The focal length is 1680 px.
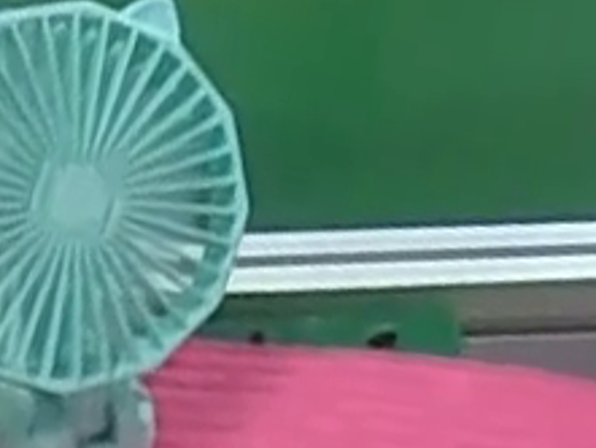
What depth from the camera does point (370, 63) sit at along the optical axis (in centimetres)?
135.5

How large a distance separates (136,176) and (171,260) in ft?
0.081

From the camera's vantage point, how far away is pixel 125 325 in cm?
45.5

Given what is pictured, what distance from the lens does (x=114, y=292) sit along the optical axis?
0.451 metres

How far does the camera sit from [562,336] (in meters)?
0.583

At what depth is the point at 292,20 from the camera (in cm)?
130.3

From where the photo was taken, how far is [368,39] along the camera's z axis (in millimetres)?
1328

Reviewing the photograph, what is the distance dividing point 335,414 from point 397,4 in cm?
85.4

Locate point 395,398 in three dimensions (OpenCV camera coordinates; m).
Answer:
(0.029, 0.052, 0.502)

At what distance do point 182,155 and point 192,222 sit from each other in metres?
0.019

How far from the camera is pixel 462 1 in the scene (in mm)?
1311

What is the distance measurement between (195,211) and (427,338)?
0.134 metres

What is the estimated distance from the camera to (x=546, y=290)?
1.883 ft

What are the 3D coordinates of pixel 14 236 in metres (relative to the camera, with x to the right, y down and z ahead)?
(-0.073, 0.003, 0.437)

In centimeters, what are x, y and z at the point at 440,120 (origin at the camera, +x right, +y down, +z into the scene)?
(12.1, -8.8, 142.2)

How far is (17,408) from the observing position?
1.519ft

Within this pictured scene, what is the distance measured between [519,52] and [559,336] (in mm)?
828

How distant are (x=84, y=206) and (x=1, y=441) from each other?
0.074 metres
